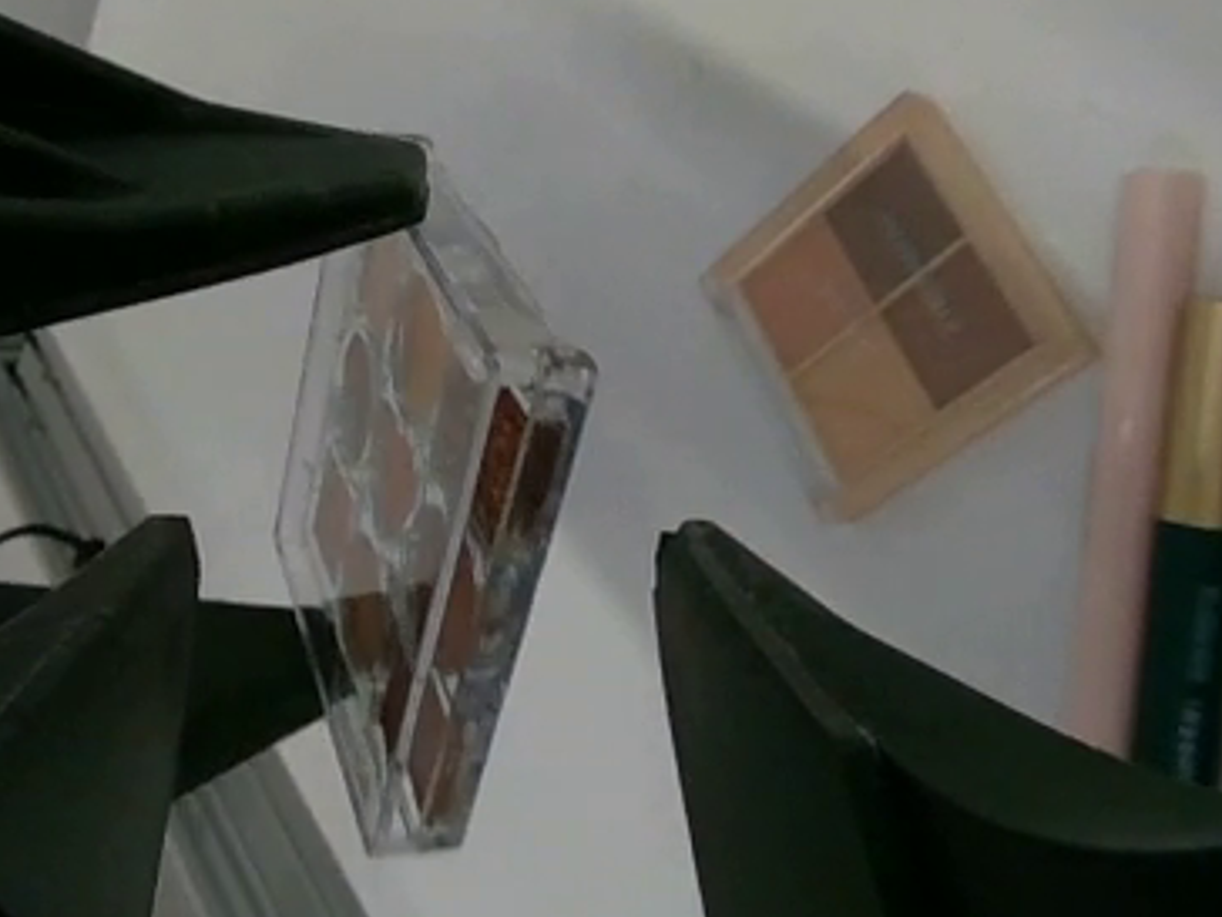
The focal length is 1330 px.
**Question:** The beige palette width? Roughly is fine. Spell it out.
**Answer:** Six centimetres.

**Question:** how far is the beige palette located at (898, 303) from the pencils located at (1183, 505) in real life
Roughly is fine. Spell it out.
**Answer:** Seven centimetres.

